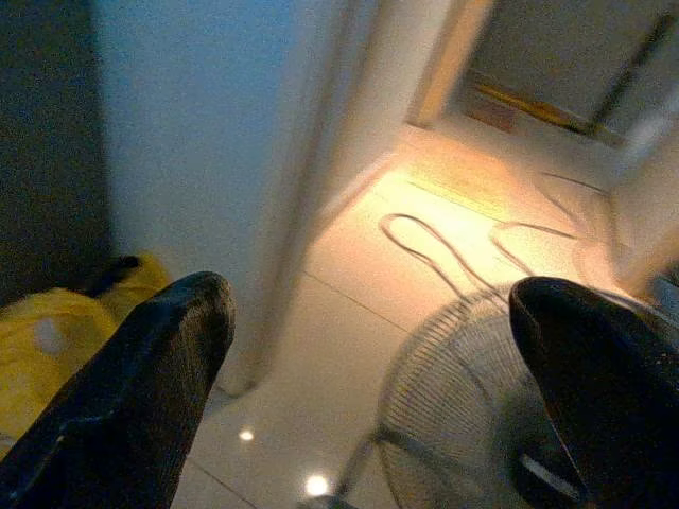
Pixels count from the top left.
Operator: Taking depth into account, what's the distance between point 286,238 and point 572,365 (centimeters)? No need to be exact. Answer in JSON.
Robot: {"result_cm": 52}
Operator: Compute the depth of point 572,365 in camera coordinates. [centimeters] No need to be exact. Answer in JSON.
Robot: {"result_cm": 8}
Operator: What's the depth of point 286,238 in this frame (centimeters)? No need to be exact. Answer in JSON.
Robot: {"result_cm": 58}
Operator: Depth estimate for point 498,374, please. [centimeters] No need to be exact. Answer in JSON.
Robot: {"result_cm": 53}
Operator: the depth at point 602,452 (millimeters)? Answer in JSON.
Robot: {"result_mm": 73}
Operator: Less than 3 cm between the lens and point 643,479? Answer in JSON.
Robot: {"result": false}
